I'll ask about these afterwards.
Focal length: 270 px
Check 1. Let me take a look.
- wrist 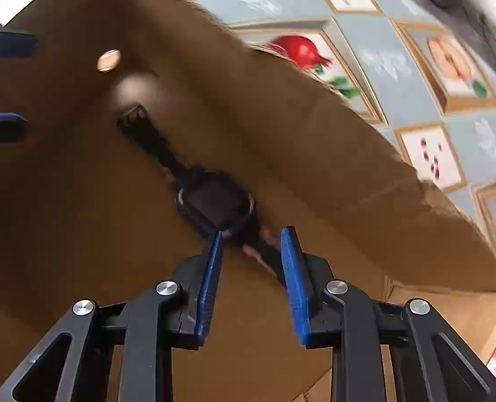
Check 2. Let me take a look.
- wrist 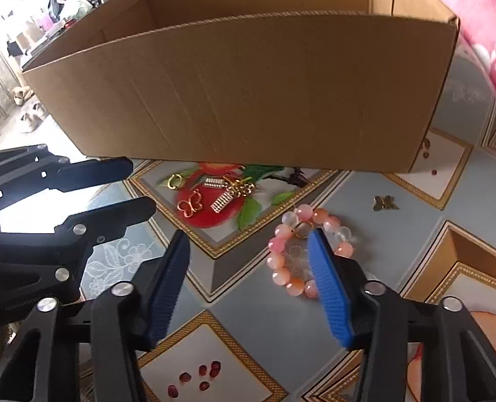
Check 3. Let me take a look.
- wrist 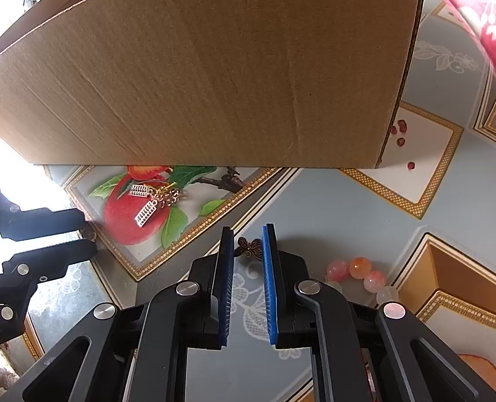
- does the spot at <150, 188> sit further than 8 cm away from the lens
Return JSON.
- {"answer": true}
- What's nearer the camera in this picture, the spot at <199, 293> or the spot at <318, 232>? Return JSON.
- {"answer": "spot at <199, 293>"}
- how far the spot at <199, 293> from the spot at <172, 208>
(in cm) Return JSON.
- {"answer_cm": 8.0}
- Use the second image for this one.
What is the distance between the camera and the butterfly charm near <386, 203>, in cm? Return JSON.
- {"answer_cm": 16.0}
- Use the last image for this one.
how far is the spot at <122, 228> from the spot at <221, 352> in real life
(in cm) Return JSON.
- {"answer_cm": 9.1}
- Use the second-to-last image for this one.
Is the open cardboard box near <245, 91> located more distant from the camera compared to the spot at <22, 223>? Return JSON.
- {"answer": false}
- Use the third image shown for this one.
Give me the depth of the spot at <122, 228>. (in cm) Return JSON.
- {"answer_cm": 15.3}
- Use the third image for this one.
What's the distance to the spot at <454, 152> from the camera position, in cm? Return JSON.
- {"answer_cm": 12.0}
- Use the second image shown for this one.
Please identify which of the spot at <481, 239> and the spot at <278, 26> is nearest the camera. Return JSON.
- {"answer": "spot at <278, 26>"}
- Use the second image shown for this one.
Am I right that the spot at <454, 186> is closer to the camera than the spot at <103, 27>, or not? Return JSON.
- {"answer": true}
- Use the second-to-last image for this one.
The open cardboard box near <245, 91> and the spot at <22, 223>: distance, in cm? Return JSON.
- {"answer_cm": 26.5}
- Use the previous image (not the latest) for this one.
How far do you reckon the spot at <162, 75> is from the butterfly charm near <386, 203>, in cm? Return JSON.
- {"answer_cm": 15.6}
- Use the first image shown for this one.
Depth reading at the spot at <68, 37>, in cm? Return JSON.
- {"answer_cm": 11.7}
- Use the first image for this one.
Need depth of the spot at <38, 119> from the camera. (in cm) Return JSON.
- {"answer_cm": 13.8}
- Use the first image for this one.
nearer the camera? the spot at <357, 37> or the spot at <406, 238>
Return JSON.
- {"answer": "spot at <406, 238>"}
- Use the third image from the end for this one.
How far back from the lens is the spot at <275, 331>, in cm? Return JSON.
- {"answer_cm": 13.1}
